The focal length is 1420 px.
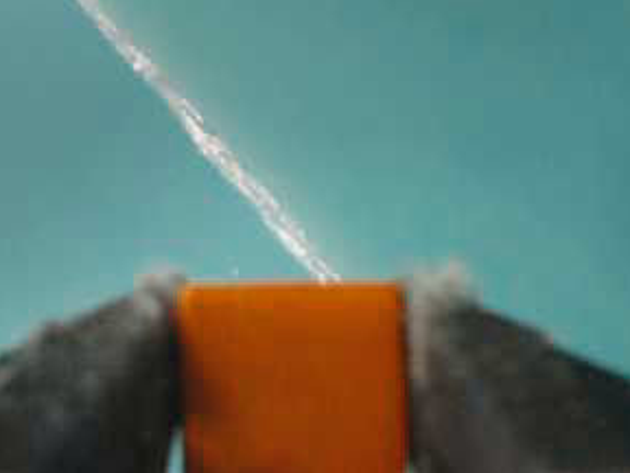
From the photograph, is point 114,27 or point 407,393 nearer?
point 407,393

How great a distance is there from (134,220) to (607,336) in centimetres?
10.9

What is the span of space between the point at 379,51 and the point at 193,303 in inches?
6.92

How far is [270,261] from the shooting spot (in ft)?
1.063

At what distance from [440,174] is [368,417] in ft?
0.554

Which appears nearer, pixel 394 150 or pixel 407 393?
pixel 407 393

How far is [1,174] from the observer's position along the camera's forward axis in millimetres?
327

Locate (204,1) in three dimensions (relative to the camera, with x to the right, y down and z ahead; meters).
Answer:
(-0.025, -0.054, 0.327)

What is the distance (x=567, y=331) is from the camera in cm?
30.8

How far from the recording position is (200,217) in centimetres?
32.6

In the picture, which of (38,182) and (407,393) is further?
(38,182)

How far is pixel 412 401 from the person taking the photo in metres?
0.150

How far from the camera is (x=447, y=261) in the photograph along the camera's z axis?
0.311m

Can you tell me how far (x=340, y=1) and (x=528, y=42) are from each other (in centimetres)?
4.3

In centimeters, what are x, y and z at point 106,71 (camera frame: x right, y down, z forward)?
(-4.9, -3.9, 33.3)

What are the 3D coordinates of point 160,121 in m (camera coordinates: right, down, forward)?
(-0.036, -0.027, 0.331)

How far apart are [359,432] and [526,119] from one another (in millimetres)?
172

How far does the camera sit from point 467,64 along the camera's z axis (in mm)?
313

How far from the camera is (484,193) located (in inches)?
12.28

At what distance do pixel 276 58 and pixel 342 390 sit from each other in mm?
183

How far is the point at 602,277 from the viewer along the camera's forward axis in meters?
0.307
